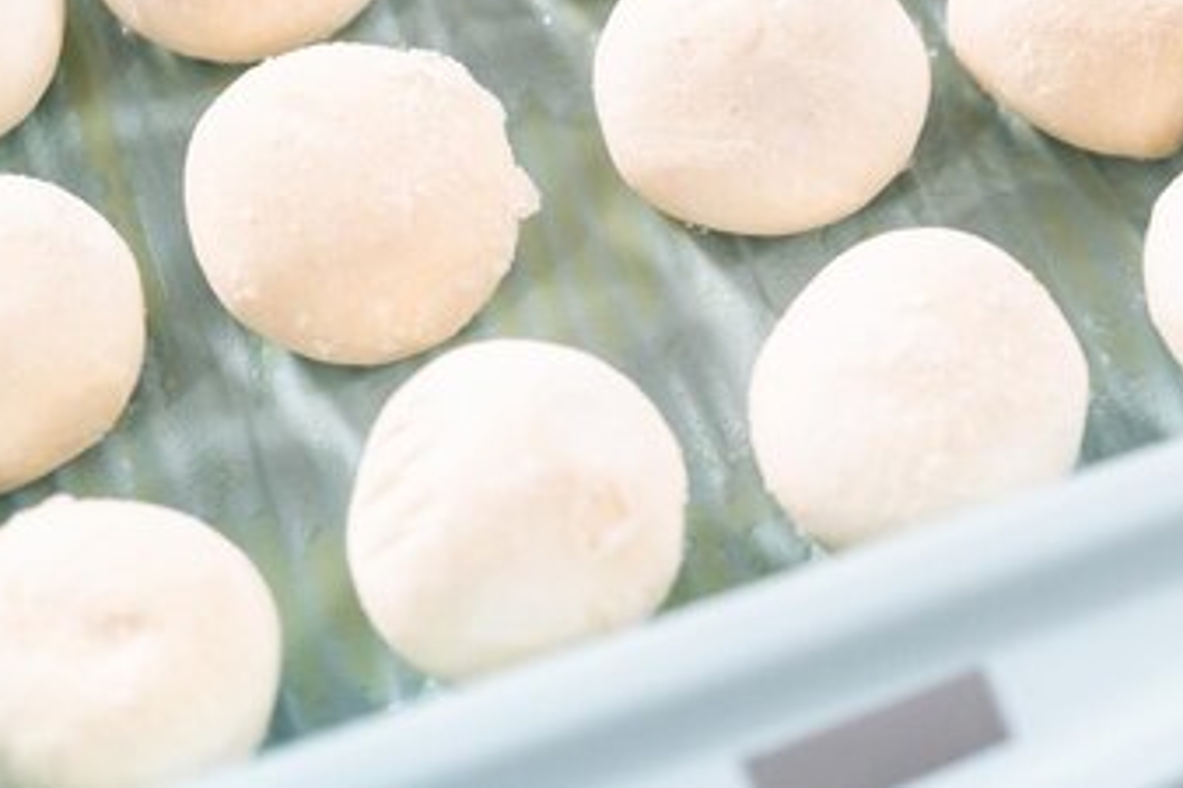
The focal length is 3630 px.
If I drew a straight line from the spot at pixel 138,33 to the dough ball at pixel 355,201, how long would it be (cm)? 6.3 cm
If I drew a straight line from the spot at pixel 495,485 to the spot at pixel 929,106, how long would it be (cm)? 10.8 cm
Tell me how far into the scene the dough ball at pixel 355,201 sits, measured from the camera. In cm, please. 53.1 cm
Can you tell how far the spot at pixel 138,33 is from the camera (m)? 0.572 m
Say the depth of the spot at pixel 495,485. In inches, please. 19.5 in
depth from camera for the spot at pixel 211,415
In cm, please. 53.6 cm
